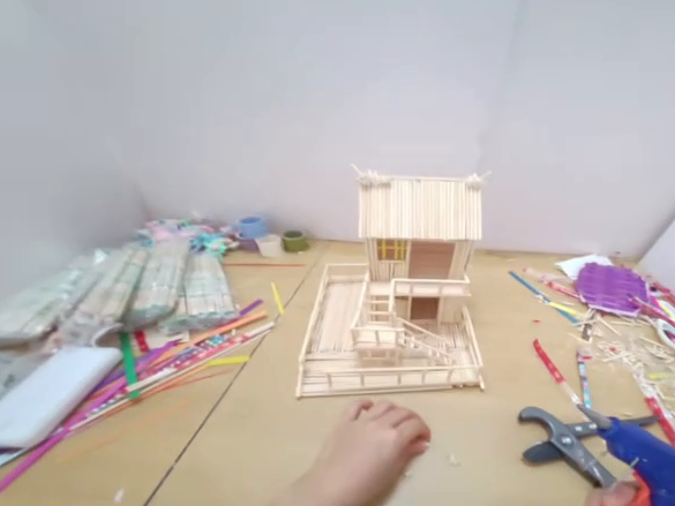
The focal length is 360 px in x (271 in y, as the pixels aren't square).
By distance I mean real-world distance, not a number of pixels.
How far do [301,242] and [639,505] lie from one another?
2.333ft

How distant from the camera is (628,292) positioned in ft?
1.780

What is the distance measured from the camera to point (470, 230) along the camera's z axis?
1.399 ft

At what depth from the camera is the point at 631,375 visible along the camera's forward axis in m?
0.396

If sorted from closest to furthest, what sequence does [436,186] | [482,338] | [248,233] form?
1. [436,186]
2. [482,338]
3. [248,233]

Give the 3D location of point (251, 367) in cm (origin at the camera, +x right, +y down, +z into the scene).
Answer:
(-11.2, 20.4, 50.7)

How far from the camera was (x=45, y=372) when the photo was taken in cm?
51.9

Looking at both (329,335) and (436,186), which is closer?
(436,186)

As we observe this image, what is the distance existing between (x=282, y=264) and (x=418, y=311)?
1.010 feet

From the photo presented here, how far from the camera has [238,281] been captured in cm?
69.2

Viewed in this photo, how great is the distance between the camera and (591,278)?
0.593 metres

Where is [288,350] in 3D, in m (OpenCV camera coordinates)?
(-0.067, 0.184, 0.529)

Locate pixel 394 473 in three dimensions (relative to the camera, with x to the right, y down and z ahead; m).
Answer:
(0.051, 0.280, 0.317)

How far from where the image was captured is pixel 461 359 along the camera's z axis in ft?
1.527

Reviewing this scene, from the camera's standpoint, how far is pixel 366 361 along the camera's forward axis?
45.8cm

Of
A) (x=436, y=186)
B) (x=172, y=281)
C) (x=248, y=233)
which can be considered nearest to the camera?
(x=436, y=186)

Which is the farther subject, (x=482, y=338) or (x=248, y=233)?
(x=248, y=233)

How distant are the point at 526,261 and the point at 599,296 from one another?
16.9cm

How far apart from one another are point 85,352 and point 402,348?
406 mm

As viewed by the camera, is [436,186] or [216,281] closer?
[436,186]

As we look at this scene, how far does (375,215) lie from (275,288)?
29.8 centimetres

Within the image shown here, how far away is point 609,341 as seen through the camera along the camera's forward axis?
18.07 inches

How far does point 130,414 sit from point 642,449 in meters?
0.522
